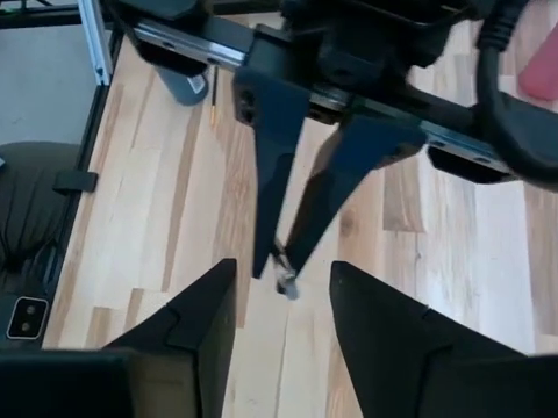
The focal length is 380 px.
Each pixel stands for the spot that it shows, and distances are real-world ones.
As the crow flies, the spot at <158, 223> to the spot at <144, 159> is 88 mm.
Between the spot at <450, 201> and the spot at <33, 150>, the greater distance from the camera belongs to the spot at <33, 150>.
The Euclidean distance from the spot at <213, 187> to the spot at <450, 201> measures 254 mm.
Relative to the camera, the spot at <320, 165> sits at a depth of 156 mm.
Of the two, the spot at <144, 159> and the spot at <486, 178>, the farther is the spot at <144, 159>.
The camera sees the spot at <158, 223> at a depth of 433 mm.
